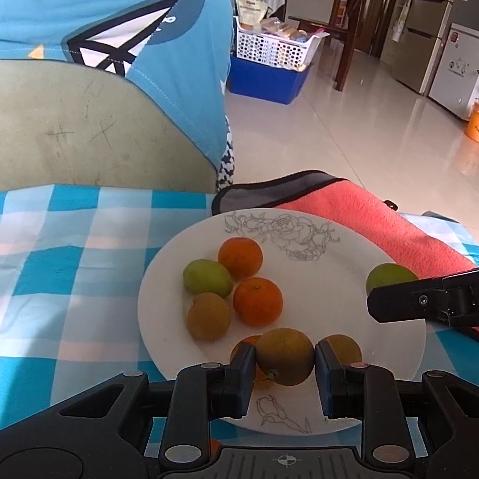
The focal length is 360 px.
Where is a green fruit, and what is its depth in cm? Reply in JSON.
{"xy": [204, 276], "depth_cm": 23.3}
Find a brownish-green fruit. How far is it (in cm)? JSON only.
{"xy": [283, 351], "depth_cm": 14.0}
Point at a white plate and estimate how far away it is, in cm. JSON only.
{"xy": [320, 263], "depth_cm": 29.2}
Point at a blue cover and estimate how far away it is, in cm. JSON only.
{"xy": [148, 21], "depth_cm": 23.5}
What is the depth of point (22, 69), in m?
0.22
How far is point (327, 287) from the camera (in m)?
0.28
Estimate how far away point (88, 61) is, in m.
0.24
